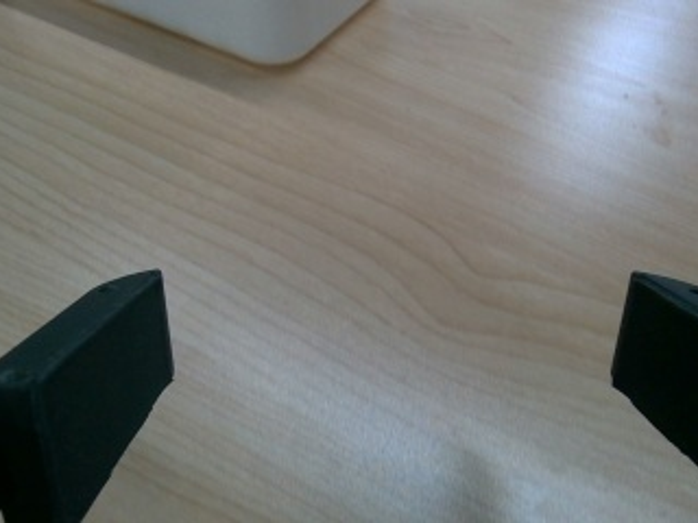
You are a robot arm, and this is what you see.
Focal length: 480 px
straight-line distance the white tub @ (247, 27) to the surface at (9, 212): 5 inches
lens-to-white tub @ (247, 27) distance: 8 inches
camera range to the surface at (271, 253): 7 inches
